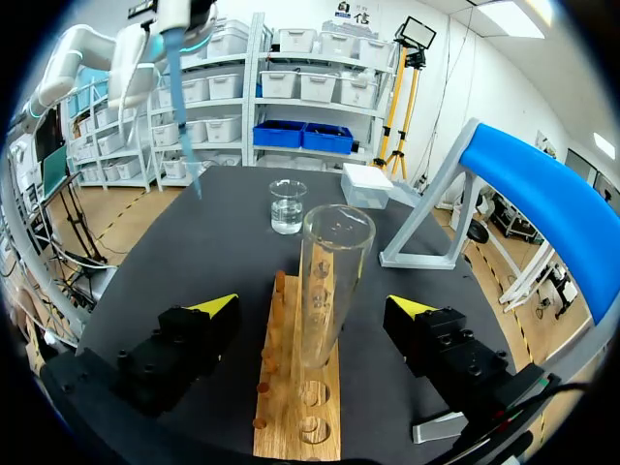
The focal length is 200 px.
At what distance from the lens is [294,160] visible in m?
2.008

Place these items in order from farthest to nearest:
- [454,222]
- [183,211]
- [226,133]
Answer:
[454,222]
[226,133]
[183,211]

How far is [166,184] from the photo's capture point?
1.873m

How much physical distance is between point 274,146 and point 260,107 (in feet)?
1.815

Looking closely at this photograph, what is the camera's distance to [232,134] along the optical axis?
1.652 meters

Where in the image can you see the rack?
(301,421)

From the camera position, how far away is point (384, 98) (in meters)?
1.664

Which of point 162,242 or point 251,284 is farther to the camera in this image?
point 162,242

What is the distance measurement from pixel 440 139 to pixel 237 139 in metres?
2.353

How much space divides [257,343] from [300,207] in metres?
0.234

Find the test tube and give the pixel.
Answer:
(329, 281)

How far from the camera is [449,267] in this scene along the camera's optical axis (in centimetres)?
33.1

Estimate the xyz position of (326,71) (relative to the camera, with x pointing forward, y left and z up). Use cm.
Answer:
(160.4, -12.7, 154.1)

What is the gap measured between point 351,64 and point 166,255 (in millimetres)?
1753

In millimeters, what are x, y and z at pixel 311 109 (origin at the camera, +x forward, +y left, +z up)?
(1952, 30, 1252)

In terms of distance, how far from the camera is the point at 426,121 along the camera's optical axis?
191.5 cm

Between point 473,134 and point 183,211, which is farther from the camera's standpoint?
point 183,211

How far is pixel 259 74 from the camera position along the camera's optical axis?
1397 millimetres

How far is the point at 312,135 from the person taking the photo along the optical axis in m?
1.535
